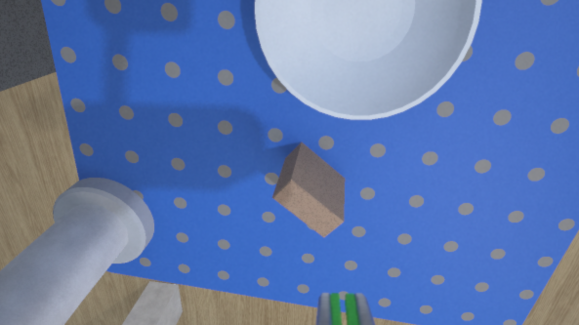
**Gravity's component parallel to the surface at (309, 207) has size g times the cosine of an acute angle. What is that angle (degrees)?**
90

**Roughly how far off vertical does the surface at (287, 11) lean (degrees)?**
41

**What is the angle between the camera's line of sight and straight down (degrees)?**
30

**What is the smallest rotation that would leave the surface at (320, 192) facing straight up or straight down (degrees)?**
90

